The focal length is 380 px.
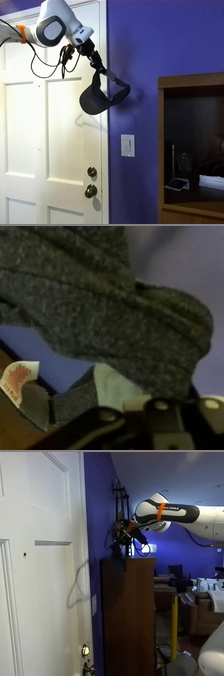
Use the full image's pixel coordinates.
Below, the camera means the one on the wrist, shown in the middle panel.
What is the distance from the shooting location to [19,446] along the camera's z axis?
42.1 centimetres

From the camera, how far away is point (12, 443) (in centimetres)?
42.3

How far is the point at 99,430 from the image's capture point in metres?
0.111

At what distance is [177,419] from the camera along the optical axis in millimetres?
119

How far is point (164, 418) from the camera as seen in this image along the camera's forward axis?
12.0 centimetres

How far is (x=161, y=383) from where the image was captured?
0.436ft

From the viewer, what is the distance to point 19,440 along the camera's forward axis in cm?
42.8

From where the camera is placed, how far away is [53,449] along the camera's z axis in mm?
102
